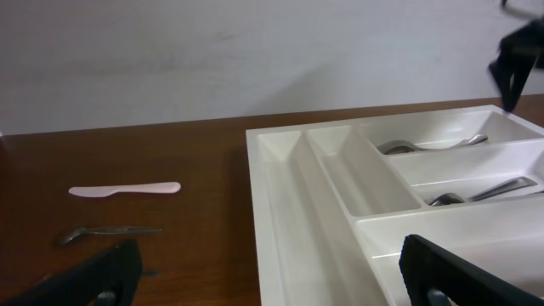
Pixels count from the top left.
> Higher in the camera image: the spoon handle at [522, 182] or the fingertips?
the spoon handle at [522, 182]
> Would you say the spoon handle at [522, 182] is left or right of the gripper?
right
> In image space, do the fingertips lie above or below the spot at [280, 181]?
below
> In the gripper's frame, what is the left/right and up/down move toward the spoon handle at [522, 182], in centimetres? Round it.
34 to the right, 13 down
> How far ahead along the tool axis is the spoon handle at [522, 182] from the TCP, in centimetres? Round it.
25
